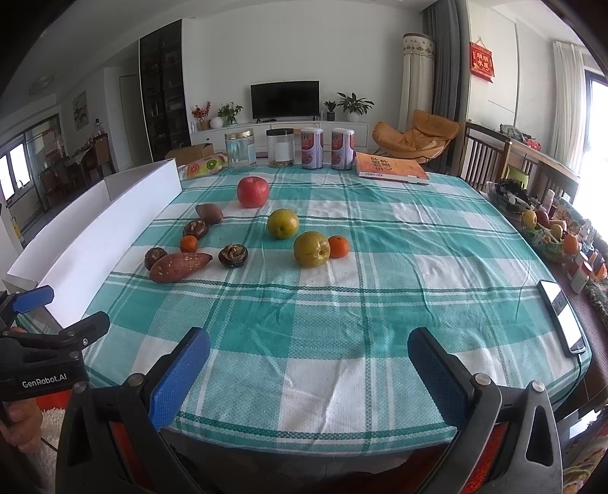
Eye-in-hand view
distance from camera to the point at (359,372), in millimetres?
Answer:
201 mm
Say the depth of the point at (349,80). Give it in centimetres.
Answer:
221.3 cm
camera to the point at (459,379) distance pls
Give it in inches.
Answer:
2.4 in
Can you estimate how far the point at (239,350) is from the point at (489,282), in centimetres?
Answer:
36.3 cm
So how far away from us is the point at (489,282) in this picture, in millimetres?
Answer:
282 mm
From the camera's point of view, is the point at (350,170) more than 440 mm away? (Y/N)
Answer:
Y
